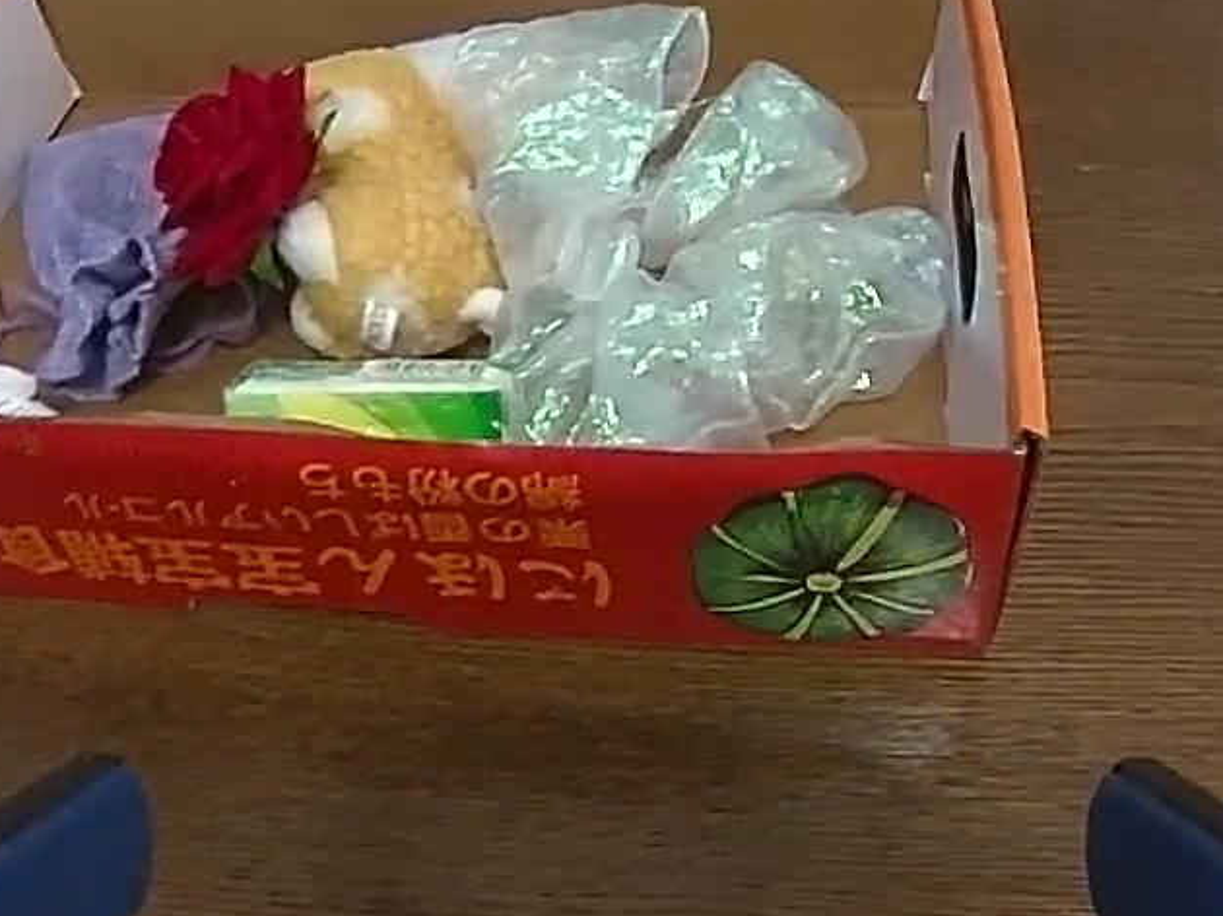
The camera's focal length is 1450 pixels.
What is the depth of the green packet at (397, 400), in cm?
34.1
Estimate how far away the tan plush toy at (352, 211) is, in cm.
38.5
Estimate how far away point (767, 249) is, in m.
0.352
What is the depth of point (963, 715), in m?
0.312
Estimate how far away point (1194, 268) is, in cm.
41.2
